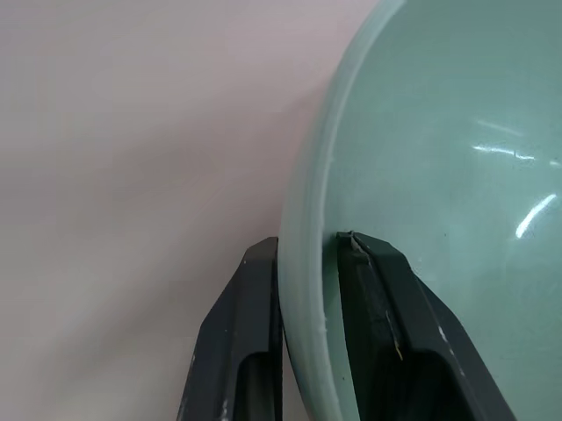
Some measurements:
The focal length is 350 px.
Operator: how far point (462, 334) from point (205, 342)
Options: 1.8 inches | 0.8 inches
Robot: 1.8 inches
Operator: For this image, determine the depth of point (462, 334).
Options: 0.7 inches | 2.4 inches | 1.3 inches
Robot: 2.4 inches
Operator: I need to know: is point (248, 323) over 1 inch from the camera?
Options: Yes | No
Robot: Yes
Operator: Tell me how far into the scene point (279, 291) sits, measured from the camera.
Options: 5.9 inches | 1.8 inches | 4.0 inches | 2.7 inches
Robot: 2.7 inches
Operator: the depth at point (470, 278)?
Options: 3.3 inches | 4.9 inches
Robot: 4.9 inches
